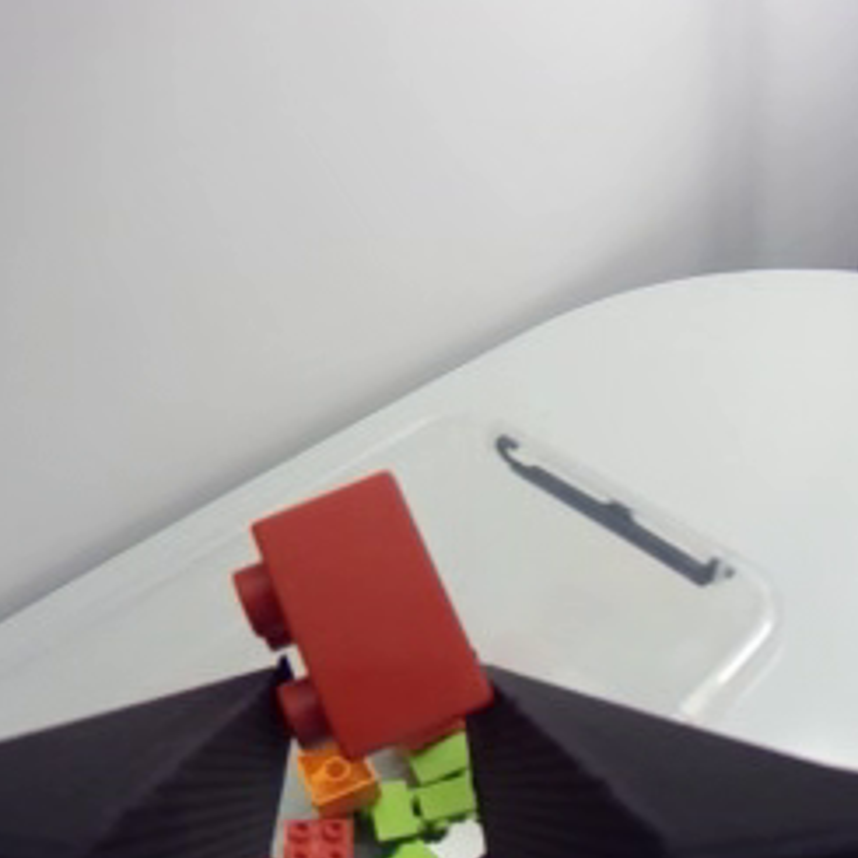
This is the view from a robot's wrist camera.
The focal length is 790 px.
width across the red brick @ (369,604): 19 mm
estimated depth of the red brick @ (369,604): 90 mm
the red brick @ (369,604) longest dimension: 32 mm
the container @ (691,618) observed depth: 290 mm
